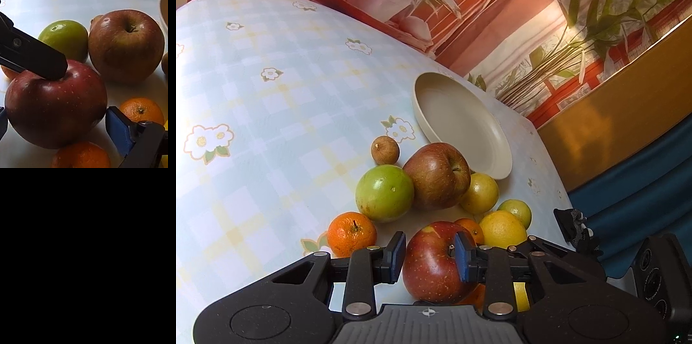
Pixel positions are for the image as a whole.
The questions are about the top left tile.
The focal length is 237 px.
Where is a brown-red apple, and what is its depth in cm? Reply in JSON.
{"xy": [126, 44], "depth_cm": 17.5}
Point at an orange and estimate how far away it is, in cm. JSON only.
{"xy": [80, 159], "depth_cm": 12.5}
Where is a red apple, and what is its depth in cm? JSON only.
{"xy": [55, 108], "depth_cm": 11.8}
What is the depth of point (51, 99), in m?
0.119
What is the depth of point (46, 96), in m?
0.119
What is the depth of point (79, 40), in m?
0.202
